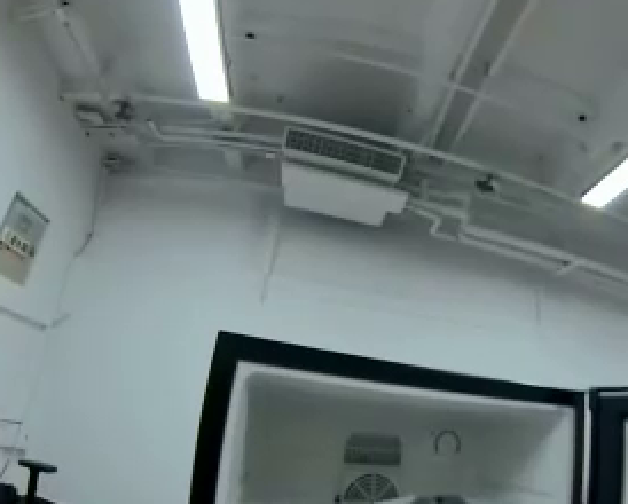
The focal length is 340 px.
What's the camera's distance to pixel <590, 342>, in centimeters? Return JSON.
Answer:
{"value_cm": 265.5}
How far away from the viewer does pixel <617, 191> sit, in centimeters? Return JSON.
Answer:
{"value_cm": 179.4}
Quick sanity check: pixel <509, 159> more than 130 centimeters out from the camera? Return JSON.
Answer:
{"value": true}
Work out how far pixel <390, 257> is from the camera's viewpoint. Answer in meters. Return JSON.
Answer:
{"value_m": 3.002}
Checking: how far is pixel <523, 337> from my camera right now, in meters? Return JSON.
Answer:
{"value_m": 2.693}
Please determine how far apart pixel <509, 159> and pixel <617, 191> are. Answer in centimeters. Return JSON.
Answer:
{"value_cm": 108.5}
